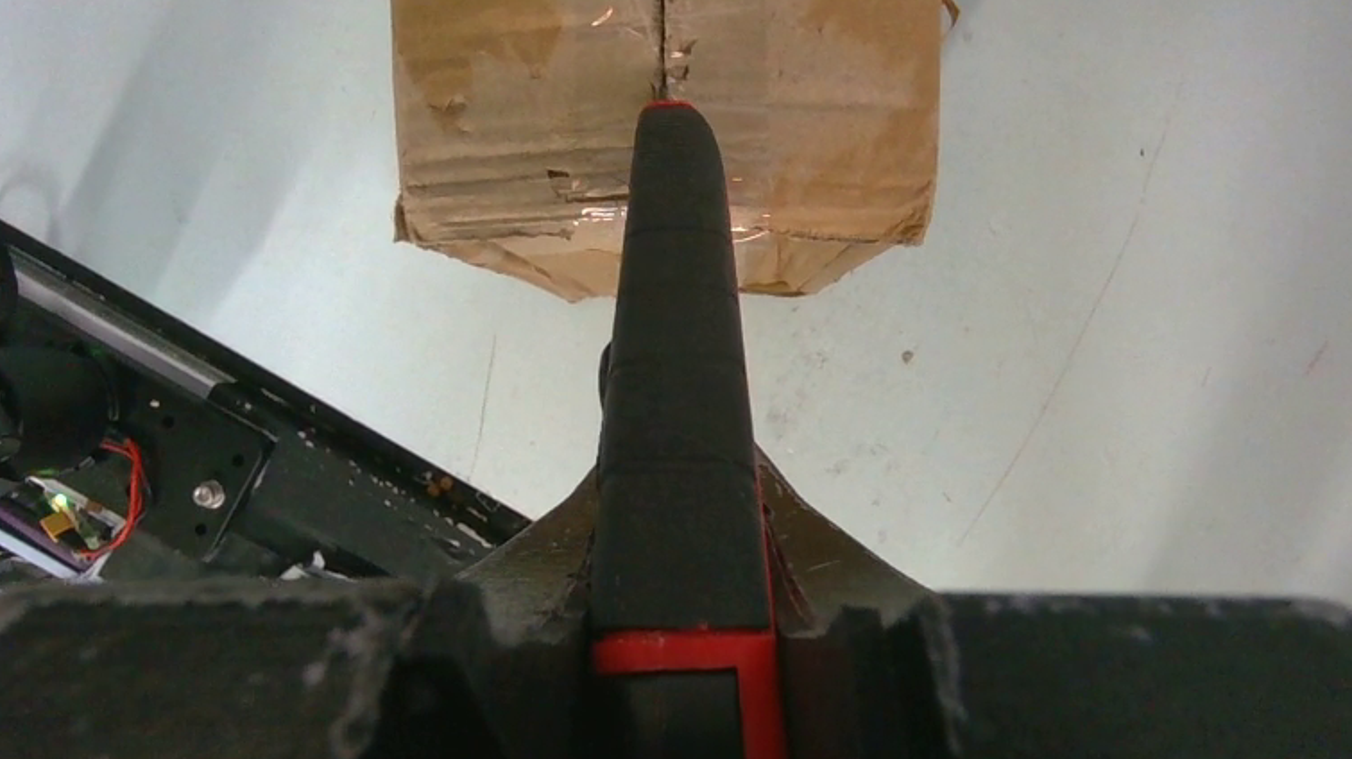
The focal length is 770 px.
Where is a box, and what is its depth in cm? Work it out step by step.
Location: (557, 27)
Edges: (398, 117), (935, 117)
Size in the image = 935 - 398 = 537 px
True size: about 13.0 cm
Distance = focal length * true size / size in the image = 770 * 13.0 / 537 = 18.6 cm
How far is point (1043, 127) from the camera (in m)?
0.387
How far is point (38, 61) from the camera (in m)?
0.389
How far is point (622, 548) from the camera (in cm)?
8.3
